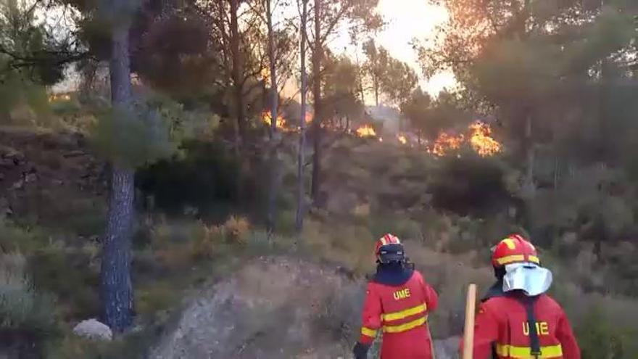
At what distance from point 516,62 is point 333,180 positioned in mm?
11923

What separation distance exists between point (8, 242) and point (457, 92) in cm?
1307

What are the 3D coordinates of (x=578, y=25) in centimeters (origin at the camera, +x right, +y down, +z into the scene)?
(650, -386, 1734)

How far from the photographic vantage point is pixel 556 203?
63.6 ft

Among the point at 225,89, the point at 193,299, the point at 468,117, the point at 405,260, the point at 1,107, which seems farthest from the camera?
the point at 468,117

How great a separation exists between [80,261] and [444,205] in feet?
49.4

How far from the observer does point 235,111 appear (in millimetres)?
19078

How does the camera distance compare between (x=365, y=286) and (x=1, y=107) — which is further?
(x=1, y=107)

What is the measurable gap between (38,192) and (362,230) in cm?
808

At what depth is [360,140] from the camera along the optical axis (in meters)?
36.0

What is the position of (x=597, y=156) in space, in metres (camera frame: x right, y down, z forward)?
(7.47, -0.62, 18.52)

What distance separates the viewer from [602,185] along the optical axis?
18688mm

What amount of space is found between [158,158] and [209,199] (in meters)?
9.26

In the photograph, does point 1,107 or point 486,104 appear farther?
point 486,104

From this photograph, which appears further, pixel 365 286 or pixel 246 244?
pixel 246 244

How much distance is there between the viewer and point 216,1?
17031mm

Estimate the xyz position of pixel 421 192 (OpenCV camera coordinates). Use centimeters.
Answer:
(393, 50, 2650)

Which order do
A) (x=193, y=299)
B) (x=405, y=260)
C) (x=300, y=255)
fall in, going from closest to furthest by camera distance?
(x=405, y=260) → (x=193, y=299) → (x=300, y=255)

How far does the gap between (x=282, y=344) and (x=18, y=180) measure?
11.1 meters

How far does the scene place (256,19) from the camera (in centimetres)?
1744

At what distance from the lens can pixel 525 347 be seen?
3.95 metres

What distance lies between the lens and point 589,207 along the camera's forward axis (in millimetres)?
19016

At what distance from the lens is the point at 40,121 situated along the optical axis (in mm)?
22328
